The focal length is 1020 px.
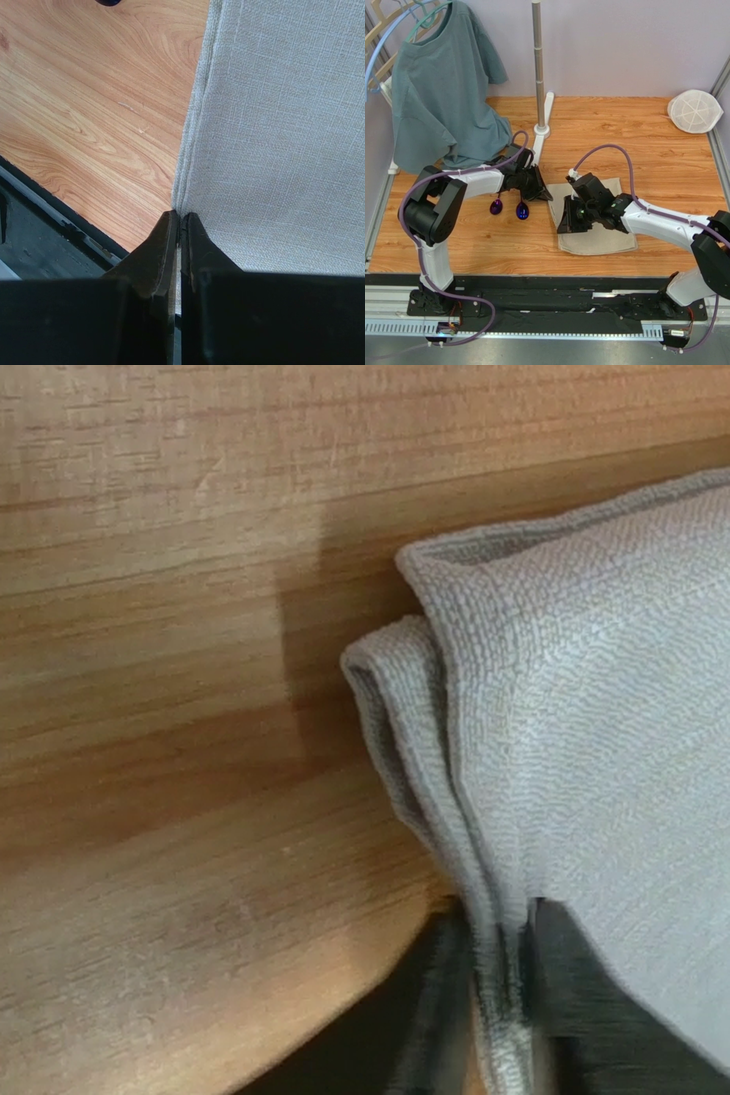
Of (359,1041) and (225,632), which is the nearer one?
(359,1041)

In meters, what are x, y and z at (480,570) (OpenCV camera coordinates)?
(0.015, -0.020, 0.126)

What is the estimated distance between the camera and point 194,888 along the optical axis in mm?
134

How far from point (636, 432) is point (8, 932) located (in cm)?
10.2

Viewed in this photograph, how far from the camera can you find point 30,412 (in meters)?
0.098

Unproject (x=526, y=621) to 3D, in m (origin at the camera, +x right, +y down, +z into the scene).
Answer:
(0.020, -0.013, 0.126)

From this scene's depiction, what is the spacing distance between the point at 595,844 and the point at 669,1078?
0.083 m

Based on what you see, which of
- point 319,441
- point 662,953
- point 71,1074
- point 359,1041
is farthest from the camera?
point 662,953

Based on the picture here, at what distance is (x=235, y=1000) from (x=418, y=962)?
46mm

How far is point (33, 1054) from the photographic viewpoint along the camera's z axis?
0.437ft

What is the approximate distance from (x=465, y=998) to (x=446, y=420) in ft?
0.218

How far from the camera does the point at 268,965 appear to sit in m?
0.149

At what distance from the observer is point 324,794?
139mm

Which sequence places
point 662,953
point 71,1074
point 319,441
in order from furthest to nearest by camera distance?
point 662,953
point 71,1074
point 319,441

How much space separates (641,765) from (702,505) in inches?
1.60

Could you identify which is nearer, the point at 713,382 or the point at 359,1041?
the point at 359,1041

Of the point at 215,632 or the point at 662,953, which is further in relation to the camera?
the point at 662,953

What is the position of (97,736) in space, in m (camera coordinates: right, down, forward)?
(-0.029, 0.001, 0.117)

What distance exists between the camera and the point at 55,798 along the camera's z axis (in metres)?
0.118

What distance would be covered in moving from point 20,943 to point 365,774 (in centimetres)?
4.8

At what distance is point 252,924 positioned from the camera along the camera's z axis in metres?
0.143

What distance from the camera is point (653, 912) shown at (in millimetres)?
184

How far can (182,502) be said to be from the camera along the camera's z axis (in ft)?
0.360
